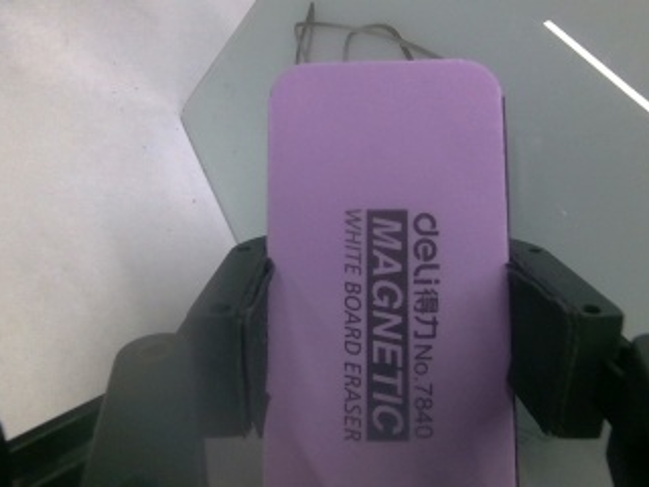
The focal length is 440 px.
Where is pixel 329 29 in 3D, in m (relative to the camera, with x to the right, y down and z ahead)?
(0.002, -0.072, 0.148)

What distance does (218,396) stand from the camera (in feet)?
0.24

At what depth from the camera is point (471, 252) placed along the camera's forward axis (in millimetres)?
82

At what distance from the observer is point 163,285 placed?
14.9cm

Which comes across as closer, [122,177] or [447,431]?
[447,431]

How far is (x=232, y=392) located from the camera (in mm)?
73

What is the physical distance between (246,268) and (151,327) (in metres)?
0.07

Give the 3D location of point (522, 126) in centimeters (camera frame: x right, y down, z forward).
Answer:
(4.9, -2.9, 10.7)

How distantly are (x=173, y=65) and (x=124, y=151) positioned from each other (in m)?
0.07

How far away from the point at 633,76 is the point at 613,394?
7.0cm

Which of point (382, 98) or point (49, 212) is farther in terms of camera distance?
point (49, 212)

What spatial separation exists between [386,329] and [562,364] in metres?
0.03

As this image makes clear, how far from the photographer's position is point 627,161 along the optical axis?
0.303 ft

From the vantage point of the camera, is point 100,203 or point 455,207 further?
point 100,203

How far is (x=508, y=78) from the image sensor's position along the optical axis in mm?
110

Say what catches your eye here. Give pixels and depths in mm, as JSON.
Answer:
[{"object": "purple whiteboard eraser", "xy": [386, 274], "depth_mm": 82}]

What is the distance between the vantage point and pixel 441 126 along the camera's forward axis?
80 mm

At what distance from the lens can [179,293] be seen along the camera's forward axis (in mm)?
150
